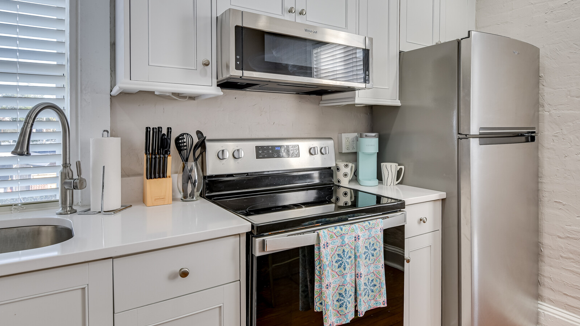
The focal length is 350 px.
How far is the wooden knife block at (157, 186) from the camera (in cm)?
158.2
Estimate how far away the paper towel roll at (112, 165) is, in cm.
143.9
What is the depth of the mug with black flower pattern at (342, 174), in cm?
219.1
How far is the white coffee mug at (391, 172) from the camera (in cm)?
216.4
